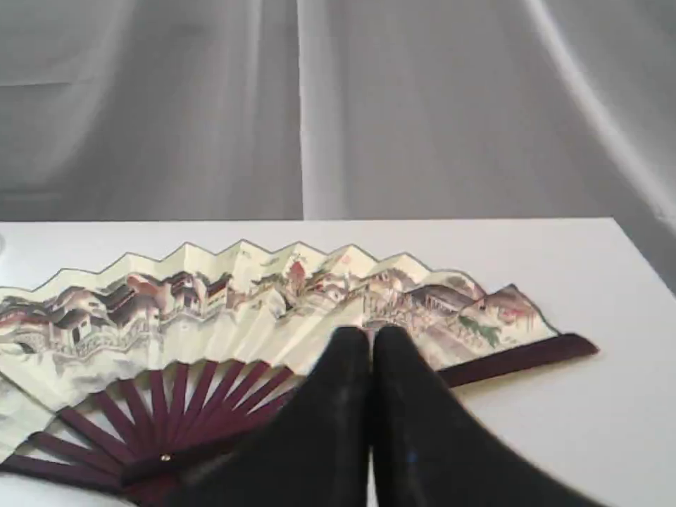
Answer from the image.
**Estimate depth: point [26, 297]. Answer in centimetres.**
Looks like 57.6 centimetres.

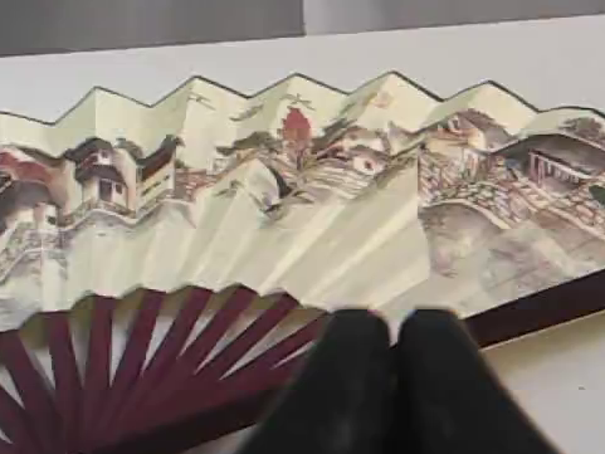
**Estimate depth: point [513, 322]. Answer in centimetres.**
Looks like 42.6 centimetres.

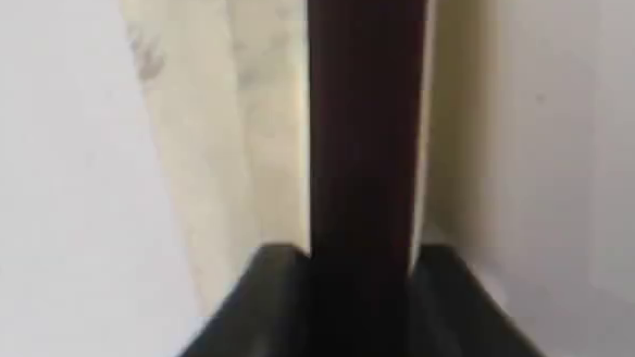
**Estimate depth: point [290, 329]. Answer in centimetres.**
Looks like 9.4 centimetres.

